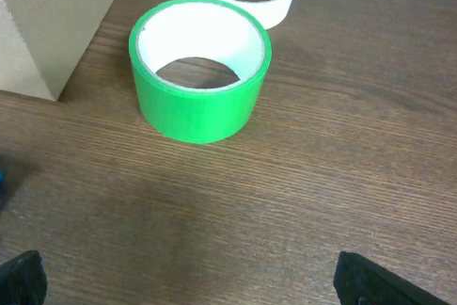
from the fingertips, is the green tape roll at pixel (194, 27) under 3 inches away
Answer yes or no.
no
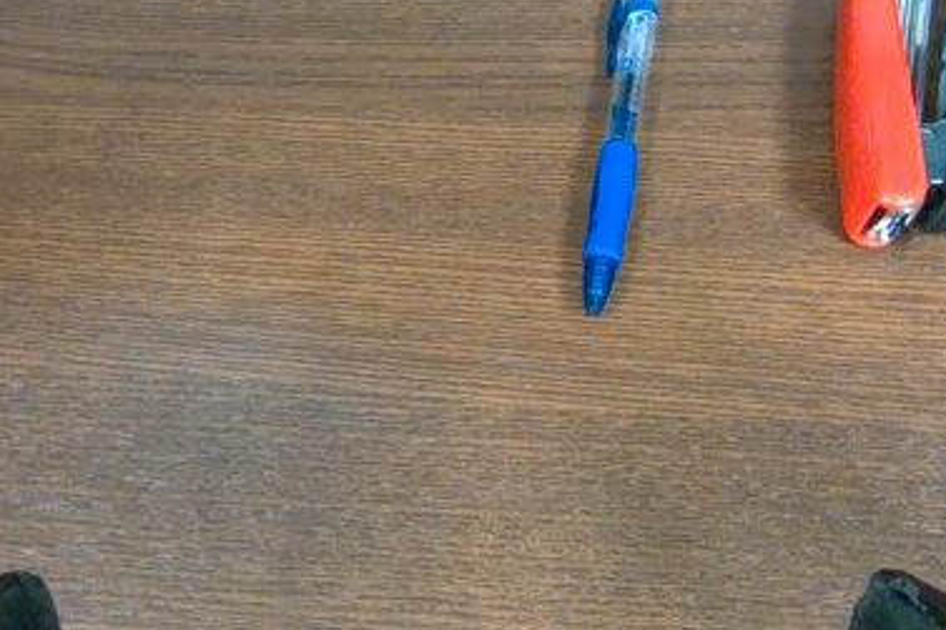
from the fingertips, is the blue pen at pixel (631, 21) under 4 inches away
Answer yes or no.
no
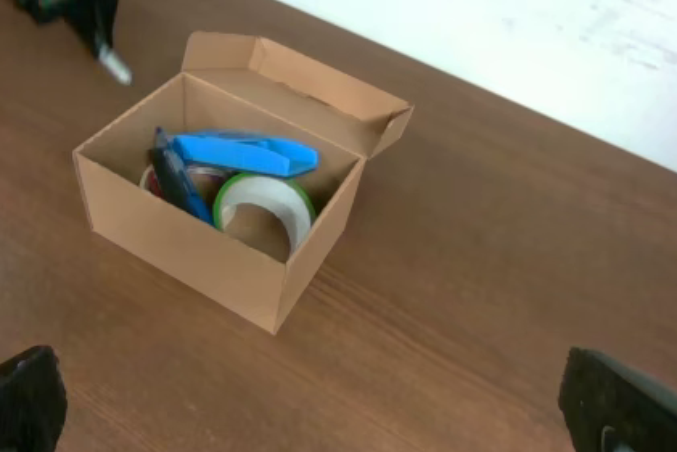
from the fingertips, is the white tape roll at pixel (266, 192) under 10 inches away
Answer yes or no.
no
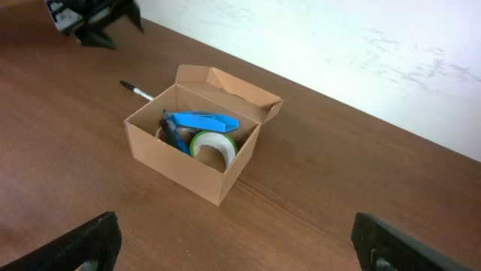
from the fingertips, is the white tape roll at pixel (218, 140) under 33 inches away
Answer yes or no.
yes
